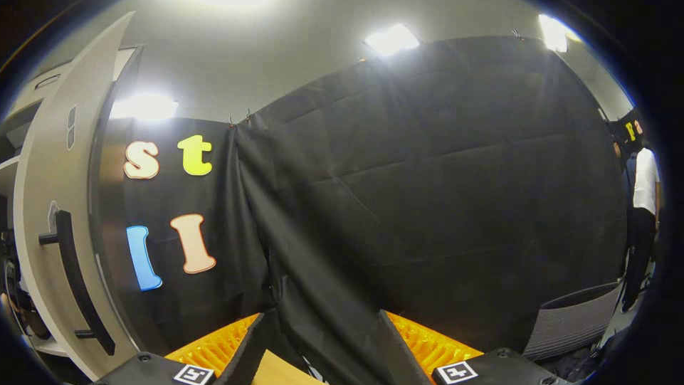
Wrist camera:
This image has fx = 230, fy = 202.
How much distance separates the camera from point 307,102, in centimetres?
97.6 centimetres from the camera.

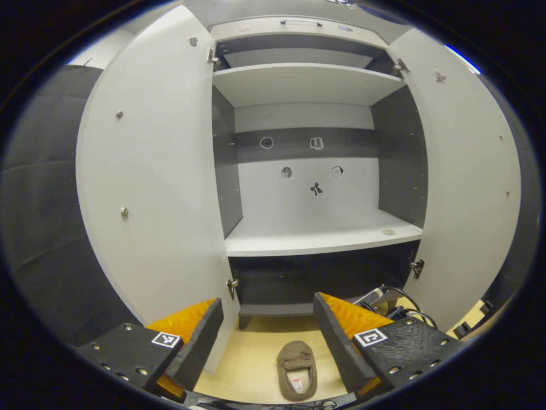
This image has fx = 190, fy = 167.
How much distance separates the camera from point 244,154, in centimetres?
52.2 centimetres from the camera.

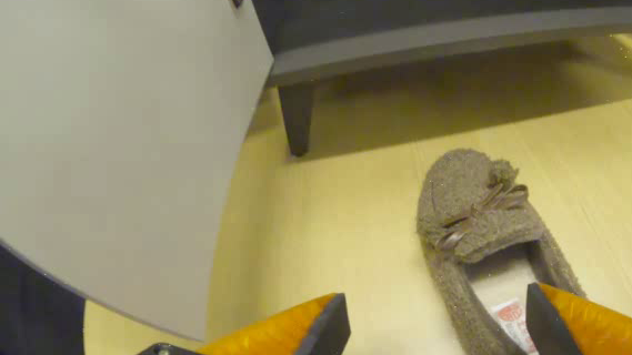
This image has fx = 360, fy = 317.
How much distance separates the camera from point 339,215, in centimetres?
29.6 centimetres from the camera.

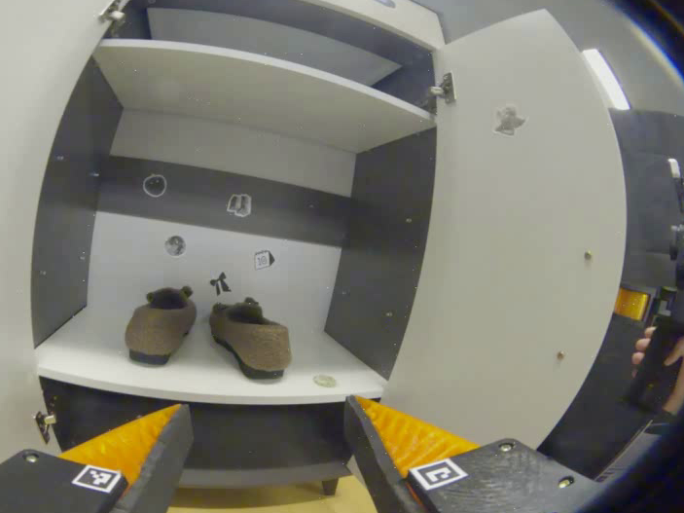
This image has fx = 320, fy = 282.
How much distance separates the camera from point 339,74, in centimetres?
53.0 centimetres from the camera.

